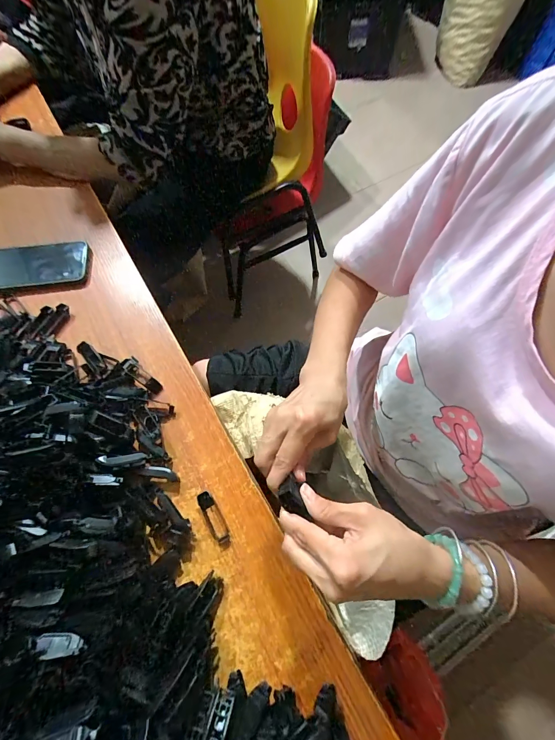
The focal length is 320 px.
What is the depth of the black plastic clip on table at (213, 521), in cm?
35.9
